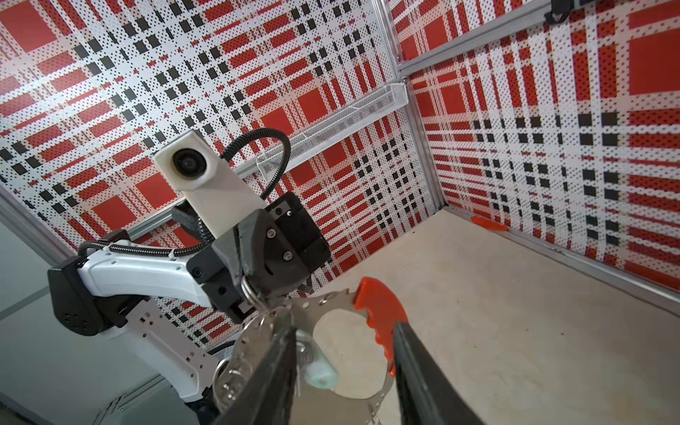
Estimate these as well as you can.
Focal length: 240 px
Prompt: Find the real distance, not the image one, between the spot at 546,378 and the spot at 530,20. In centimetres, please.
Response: Somewhere around 51.9 centimetres.

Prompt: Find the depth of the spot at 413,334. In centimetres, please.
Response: Looks like 8.5 centimetres.

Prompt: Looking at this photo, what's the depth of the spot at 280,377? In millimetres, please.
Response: 73 millimetres from the camera.

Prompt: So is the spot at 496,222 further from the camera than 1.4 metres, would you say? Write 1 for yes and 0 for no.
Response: 0

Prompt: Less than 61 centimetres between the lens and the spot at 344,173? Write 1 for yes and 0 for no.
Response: 0

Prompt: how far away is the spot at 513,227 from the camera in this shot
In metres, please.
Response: 0.672 metres.

